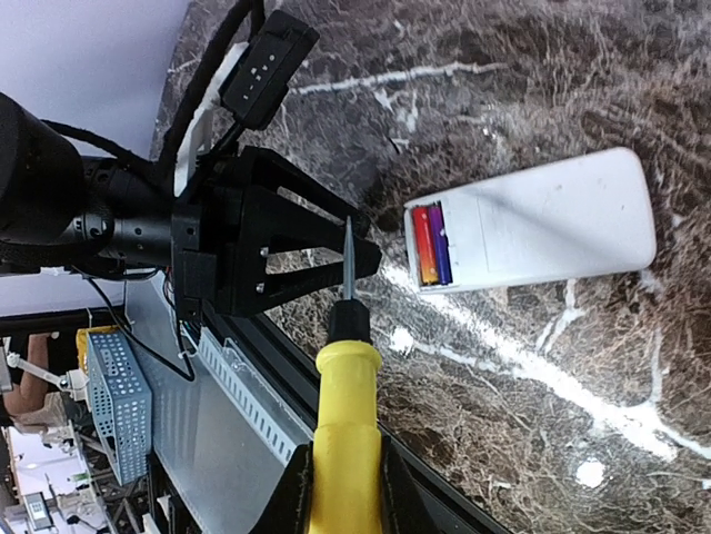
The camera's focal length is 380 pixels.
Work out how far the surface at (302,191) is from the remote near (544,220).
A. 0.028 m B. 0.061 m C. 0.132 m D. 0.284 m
C

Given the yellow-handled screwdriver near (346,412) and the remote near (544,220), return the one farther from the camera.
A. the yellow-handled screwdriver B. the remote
B

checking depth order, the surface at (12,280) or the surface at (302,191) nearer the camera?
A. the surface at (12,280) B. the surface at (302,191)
B

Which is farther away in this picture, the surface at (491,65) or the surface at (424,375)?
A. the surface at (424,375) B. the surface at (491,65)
A

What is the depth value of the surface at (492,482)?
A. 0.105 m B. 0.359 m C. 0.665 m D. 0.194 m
D

